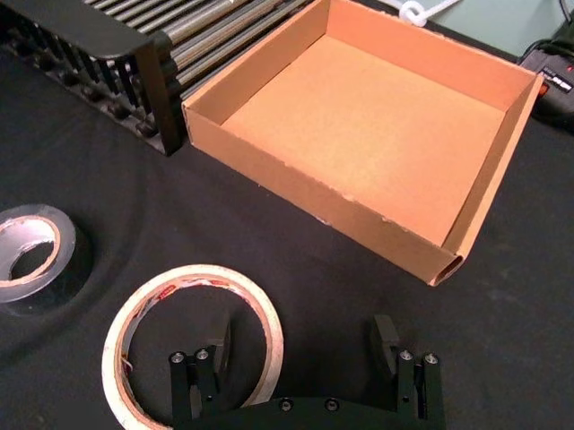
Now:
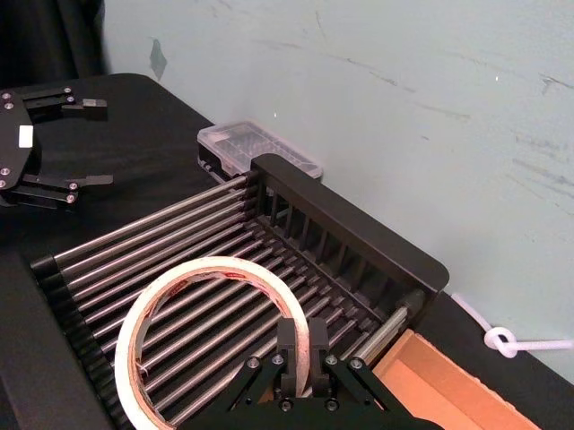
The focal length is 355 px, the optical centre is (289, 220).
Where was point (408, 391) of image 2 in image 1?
[333, 48]
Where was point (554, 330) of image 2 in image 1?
out of view
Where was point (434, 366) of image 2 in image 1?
[351, 19]
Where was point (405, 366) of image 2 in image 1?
[331, 36]
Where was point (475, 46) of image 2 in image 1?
out of view
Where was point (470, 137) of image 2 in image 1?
out of view
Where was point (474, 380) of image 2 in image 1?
[381, 12]
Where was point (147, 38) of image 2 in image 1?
out of view
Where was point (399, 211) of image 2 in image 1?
out of view
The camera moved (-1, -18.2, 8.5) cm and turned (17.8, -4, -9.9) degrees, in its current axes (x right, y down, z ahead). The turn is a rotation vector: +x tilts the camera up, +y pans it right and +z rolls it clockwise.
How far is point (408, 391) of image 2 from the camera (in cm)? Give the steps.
Match in image 1: (333, 48)
Lens distortion: small
Corrected for the turn = (333, 48) rotated by (-17.8, 4, 9.9) degrees = (371, 179)
Disparity in y = 179 - 391 = -212 px
Pixels from centre = 179 - 220 = -41 px
Depth = (focal length · move down - pixels from centre · move ahead) / disparity = (355 · (-18.2) - (-41) · 8.5) / (-212) = (-6461 - (-348.5)) / (-212) = -6112.5 / (-212) = 28.8 cm
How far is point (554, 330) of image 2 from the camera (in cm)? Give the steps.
Match in image 1: out of view, so can't triangulate
Estimated depth ≈ 29.4 cm
